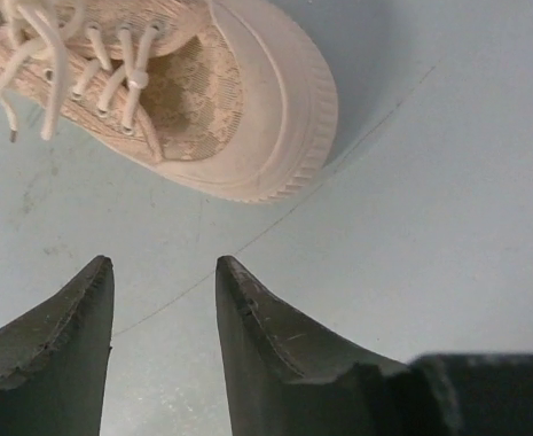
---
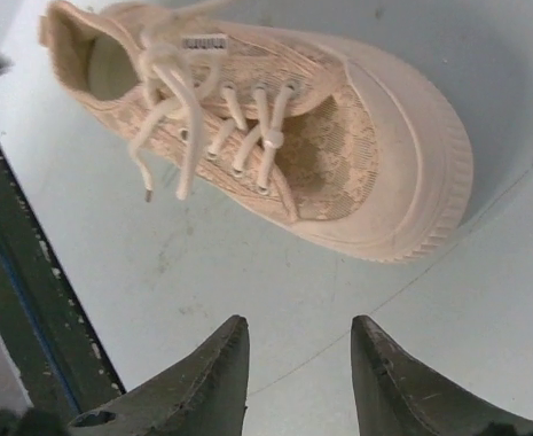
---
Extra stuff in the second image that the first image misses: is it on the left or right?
left

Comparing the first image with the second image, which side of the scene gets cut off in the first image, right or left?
left

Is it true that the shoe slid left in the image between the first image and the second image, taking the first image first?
no

